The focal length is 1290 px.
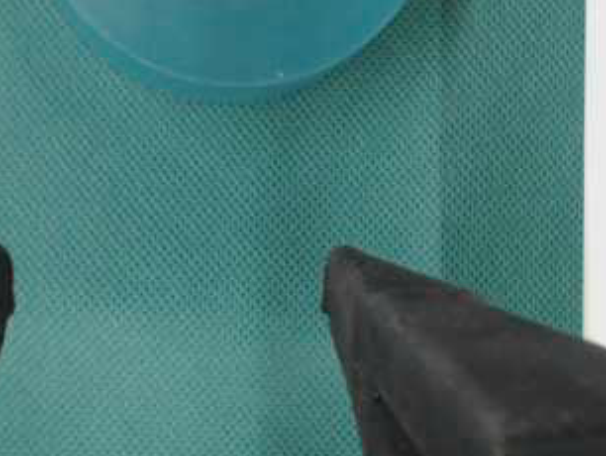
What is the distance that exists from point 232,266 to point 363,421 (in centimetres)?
10.1

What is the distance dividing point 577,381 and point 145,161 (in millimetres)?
142

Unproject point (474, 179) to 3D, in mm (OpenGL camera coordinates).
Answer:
(32, 9, -246)

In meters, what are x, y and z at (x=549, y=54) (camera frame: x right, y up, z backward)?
(0.047, 0.033, -0.250)

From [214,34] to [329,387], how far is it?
6.8 cm

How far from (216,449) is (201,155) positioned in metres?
0.054

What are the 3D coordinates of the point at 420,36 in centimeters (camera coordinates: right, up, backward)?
(2.2, 3.6, -24.6)

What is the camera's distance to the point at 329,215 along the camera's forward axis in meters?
0.240

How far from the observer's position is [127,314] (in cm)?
23.2

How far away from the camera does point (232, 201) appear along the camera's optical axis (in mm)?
237

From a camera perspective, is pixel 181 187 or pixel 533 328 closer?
pixel 533 328

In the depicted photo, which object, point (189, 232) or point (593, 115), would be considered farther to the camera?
point (189, 232)

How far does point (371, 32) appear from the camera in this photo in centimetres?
22.6

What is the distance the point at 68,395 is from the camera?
0.229m

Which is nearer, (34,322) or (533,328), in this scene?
(533,328)

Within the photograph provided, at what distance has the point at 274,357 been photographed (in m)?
0.236

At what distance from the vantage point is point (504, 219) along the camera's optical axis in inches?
9.69

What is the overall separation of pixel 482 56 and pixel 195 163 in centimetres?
5.9

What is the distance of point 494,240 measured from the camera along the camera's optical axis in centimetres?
24.5

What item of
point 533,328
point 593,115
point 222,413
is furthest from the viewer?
point 222,413

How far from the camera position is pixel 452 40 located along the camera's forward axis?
0.810 feet

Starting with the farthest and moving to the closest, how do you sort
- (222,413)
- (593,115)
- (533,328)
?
(222,413) > (593,115) > (533,328)

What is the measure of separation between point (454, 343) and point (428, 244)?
130 mm
